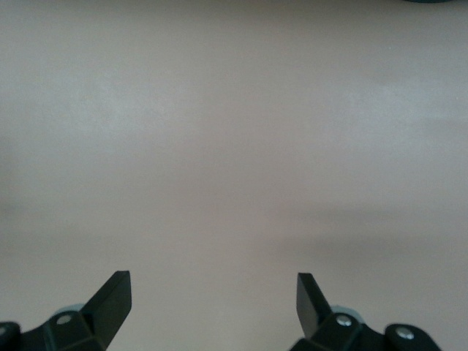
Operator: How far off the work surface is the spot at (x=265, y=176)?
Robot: 0.0 cm.
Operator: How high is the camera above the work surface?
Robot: 56.9 cm.
